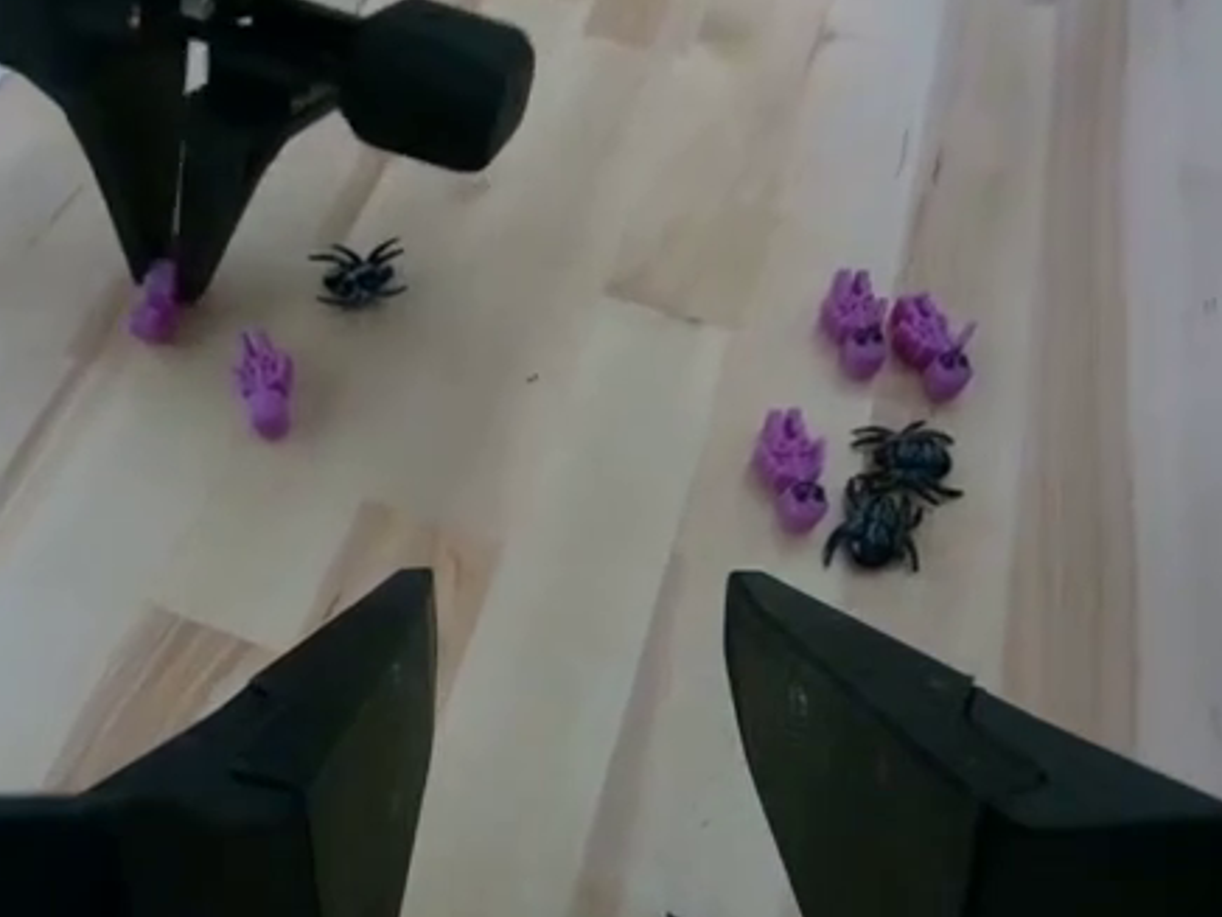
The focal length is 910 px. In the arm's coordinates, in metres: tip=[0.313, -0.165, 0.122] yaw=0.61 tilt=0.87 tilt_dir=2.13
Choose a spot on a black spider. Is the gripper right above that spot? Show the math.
Black spider: at (360, 279)
Where the gripper would land: (517, 790)
Gap right in the picture ~ -0.049 m
Gap up in the picture ~ 0.157 m
Picture right, in the arm's axes = (cos(yaw), sin(yaw)) = (cos(0.61), sin(0.61)) = (0.820, 0.573)
Picture up, in the arm's axes = (-sin(yaw), cos(yaw)) = (-0.573, 0.820)
Move = gap right * picture right + gap up * picture up = -0.049 * (0.820, 0.573) + 0.157 * (-0.573, 0.820) = (-0.130, 0.101) m
Target = tip + move = (0.313, -0.165) + (-0.130, 0.101) = (0.183, -0.064) m
Length of the move = sqrt((-0.130)**2 + 0.101**2) = 0.165 m
Lined up (within 0.02 m)? 0.165 >= 0.02, so no
